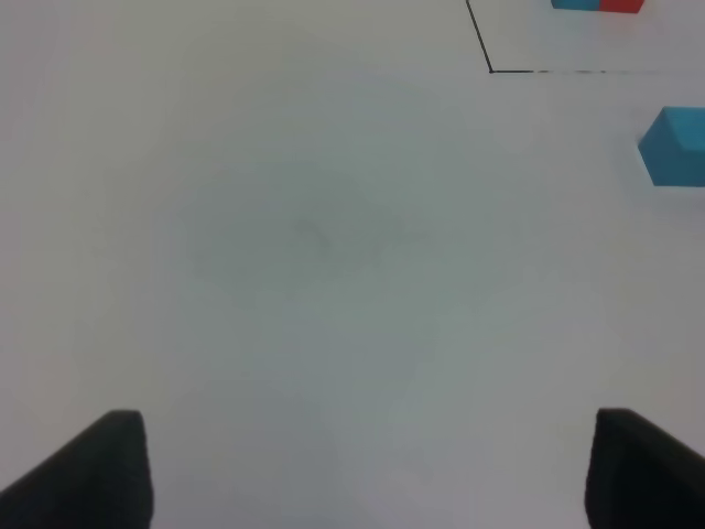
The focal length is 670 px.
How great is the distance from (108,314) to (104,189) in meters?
0.094

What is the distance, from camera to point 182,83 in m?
0.486

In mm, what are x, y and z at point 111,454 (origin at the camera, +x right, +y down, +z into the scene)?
(-36, 27, 97)

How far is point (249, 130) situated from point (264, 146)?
18mm

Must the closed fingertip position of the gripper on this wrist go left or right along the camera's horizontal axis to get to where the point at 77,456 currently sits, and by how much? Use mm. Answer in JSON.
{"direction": "left", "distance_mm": 44}

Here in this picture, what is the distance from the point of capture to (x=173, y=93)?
47.8 centimetres

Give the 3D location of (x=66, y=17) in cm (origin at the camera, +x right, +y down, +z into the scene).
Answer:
(-22.3, -19.2, 51.6)

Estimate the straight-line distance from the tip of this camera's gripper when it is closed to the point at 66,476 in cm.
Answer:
5.4

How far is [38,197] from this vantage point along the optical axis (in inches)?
16.18

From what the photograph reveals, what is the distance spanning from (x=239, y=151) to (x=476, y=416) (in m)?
0.233

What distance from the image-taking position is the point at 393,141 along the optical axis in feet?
1.550

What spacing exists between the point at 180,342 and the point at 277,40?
274mm

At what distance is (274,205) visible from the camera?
427 mm

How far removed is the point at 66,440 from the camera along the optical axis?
0.324 metres

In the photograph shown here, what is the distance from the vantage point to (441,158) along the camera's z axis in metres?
0.467

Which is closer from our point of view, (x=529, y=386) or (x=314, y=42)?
(x=529, y=386)

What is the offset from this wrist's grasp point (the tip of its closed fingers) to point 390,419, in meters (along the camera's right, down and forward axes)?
(0.013, 0.048, 0.225)

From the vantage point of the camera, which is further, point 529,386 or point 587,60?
point 587,60

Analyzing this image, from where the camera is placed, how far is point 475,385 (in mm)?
366

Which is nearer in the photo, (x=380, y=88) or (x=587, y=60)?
(x=380, y=88)

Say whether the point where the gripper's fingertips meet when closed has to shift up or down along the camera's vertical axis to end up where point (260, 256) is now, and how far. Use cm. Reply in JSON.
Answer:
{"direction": "up", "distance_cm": 3.8}

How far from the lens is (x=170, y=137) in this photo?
45.3cm

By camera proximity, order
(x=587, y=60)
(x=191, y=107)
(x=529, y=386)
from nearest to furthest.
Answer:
(x=529, y=386) < (x=191, y=107) < (x=587, y=60)

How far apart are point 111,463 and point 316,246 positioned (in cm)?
31.8

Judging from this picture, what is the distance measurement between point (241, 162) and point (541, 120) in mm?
224

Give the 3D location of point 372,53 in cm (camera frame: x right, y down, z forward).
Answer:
(1.1, -16.9, 52.8)

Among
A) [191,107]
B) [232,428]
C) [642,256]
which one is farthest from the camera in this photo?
[191,107]
